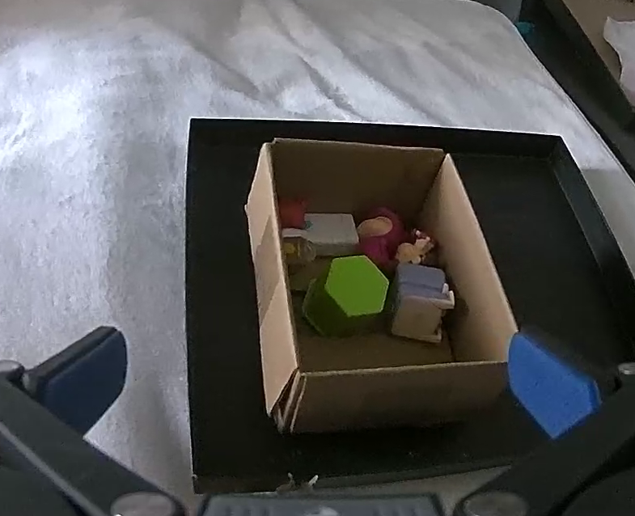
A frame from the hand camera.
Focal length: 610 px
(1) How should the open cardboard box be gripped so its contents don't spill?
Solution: Gently by its sides, keeping it upright.
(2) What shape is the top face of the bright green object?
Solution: Its top face is a hexagon.
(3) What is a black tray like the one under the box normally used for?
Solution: It is normally used for holding or carrying things.
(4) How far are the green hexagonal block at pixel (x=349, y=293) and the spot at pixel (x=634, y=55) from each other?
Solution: 717 millimetres
